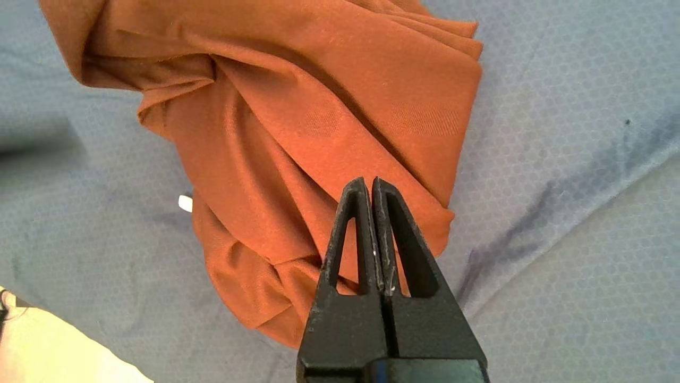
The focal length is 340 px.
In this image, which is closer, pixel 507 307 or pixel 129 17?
pixel 129 17

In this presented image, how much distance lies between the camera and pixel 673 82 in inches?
8.44

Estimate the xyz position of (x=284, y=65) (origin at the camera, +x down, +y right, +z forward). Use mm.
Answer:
(-70, -31, 185)

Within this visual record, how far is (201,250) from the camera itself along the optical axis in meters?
0.285

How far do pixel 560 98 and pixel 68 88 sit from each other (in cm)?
43.5

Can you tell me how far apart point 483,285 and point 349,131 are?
14.4 centimetres

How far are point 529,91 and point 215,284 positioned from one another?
0.828 ft

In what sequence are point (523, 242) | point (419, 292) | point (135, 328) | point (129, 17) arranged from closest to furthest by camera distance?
point (419, 292)
point (129, 17)
point (523, 242)
point (135, 328)

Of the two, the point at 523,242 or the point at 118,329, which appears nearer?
the point at 523,242

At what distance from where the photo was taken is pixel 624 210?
22.3cm

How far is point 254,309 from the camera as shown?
221 millimetres

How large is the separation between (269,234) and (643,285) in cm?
24.4

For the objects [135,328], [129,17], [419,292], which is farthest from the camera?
[135,328]

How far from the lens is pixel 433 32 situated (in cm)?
21.0

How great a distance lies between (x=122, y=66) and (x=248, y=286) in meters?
0.147

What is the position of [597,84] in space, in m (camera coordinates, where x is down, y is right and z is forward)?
(-0.073, 0.172, 0.225)

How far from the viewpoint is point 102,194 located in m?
0.316

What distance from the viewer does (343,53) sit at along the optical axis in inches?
7.39

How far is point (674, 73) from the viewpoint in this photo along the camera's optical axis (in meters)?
0.215

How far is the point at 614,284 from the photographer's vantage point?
0.223m

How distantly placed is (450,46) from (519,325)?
0.194 metres

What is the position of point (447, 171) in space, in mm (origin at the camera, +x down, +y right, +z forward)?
(-13, 66, 210)

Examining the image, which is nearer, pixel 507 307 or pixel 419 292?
pixel 419 292
